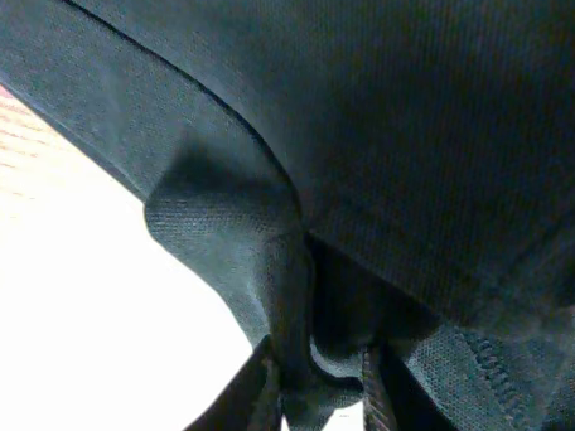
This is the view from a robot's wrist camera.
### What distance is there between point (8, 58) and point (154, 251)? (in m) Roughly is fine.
The distance is about 0.06 m.

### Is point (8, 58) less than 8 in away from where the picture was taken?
yes

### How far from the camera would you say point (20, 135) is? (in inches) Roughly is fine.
The camera is 5 in from point (20, 135).

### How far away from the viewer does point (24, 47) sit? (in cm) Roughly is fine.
Close to 11 cm.

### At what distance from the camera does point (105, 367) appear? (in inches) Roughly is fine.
Roughly 6 in.

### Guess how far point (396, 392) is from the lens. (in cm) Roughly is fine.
6 cm.

